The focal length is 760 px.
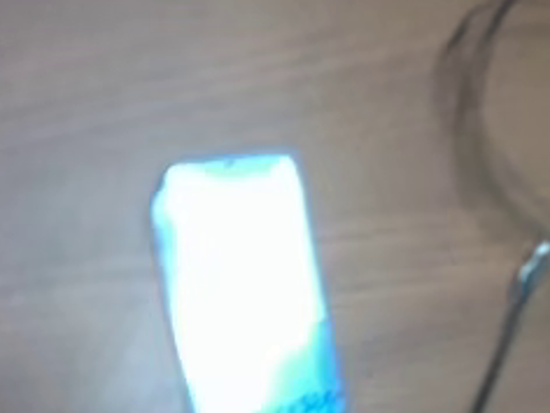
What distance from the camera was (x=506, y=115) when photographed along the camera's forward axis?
50.1 cm

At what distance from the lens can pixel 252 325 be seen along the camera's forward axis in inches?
16.72

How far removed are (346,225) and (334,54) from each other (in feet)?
0.351

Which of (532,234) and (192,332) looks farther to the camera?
(532,234)

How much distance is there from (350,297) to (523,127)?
0.173 meters

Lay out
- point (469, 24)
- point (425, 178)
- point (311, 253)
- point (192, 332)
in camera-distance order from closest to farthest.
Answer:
point (192, 332) < point (311, 253) < point (425, 178) < point (469, 24)

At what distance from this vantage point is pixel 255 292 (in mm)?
429

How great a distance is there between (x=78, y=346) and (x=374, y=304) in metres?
0.162

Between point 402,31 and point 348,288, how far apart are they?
172 mm

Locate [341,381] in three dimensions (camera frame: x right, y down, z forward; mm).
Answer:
(38, 101, 435)

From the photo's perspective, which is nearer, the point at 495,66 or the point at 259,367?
the point at 259,367

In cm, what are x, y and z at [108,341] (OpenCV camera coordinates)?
(-8.3, 7.1, 41.5)

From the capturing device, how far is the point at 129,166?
17.26 inches

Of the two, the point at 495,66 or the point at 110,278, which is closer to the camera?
the point at 110,278

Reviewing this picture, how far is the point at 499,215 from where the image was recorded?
0.483 metres

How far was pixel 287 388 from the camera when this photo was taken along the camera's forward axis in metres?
0.420

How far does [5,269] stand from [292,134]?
0.551 ft

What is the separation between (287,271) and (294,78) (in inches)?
4.68

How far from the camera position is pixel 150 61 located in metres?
0.454

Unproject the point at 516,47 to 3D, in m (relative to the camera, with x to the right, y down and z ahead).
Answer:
(0.166, -0.111, 0.515)

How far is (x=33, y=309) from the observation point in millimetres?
411

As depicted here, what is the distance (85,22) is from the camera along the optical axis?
0.452 m

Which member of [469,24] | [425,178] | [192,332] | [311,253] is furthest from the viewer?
[469,24]
